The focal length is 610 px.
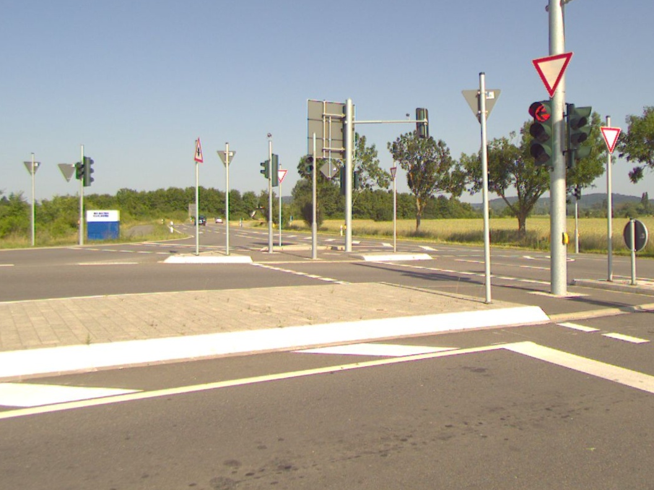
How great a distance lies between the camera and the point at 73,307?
7.39 m

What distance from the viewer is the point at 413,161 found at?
5873 cm

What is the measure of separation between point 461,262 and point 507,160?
32500 millimetres

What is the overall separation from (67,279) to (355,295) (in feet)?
19.2

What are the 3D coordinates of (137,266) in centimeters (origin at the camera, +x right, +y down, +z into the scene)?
(-429, 47, 1396)

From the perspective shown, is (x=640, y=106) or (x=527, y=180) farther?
(x=527, y=180)

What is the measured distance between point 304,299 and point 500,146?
137 ft

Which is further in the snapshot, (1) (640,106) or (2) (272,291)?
(1) (640,106)

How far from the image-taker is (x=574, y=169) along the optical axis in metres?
40.4

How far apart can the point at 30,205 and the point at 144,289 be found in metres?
42.1

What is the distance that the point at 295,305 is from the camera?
7.97 meters

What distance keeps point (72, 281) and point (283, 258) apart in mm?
7279

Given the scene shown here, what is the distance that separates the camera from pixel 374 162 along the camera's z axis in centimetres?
7102

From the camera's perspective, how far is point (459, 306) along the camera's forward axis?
8.05 m

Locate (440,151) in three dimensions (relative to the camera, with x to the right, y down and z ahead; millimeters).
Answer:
(10594, -8378, 56562)

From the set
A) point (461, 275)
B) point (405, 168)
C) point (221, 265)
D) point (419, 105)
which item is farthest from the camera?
point (405, 168)

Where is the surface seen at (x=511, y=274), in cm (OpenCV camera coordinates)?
(424, 64, 1404)

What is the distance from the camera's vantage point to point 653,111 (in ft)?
117

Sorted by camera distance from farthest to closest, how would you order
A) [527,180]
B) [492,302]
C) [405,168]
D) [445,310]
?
[405,168] → [527,180] → [492,302] → [445,310]

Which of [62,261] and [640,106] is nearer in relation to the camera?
[62,261]

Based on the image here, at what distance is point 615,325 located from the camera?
7688mm

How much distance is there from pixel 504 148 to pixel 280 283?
129 ft

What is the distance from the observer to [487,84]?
877cm
